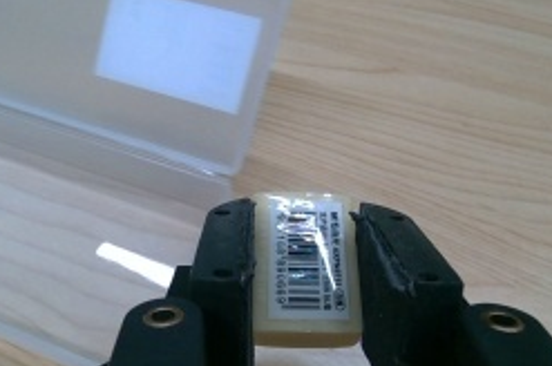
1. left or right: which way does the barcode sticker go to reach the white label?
Left
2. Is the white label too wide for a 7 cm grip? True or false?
False
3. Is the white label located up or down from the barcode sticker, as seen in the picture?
Up
